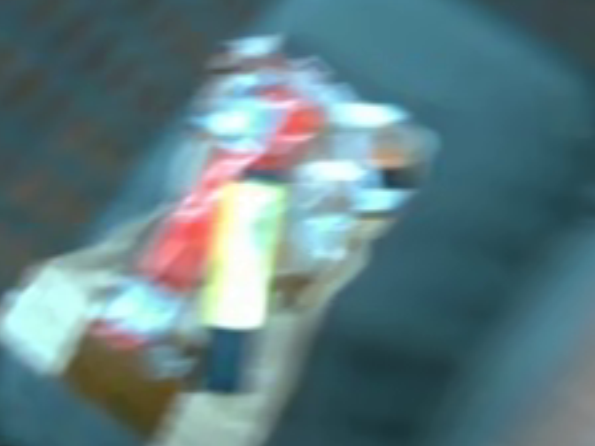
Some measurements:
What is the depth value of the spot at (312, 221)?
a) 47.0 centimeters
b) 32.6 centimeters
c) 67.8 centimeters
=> a) 47.0 centimeters
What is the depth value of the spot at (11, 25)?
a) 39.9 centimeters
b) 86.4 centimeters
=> a) 39.9 centimeters
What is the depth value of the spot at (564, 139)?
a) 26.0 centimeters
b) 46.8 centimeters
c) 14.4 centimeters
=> b) 46.8 centimeters
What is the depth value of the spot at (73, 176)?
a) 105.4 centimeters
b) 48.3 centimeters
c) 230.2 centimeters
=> b) 48.3 centimeters
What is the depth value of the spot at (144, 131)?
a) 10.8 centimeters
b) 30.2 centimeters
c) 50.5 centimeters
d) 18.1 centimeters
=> c) 50.5 centimeters
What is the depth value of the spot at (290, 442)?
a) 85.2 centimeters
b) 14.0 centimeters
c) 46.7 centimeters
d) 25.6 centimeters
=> c) 46.7 centimeters
